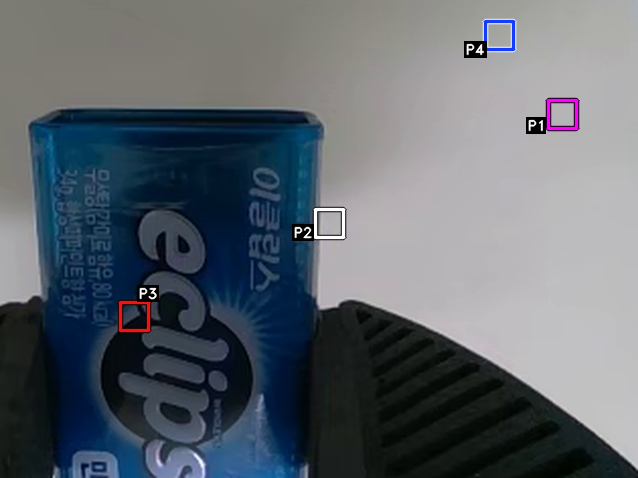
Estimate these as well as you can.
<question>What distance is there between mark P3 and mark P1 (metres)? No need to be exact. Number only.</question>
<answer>0.12</answer>
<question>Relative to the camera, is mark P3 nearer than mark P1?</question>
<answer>Yep.</answer>
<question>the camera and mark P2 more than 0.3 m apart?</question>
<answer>Nope.</answer>
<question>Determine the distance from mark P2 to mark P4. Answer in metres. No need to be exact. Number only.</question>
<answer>0.06</answer>
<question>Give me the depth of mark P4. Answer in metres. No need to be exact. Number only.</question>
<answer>0.19</answer>
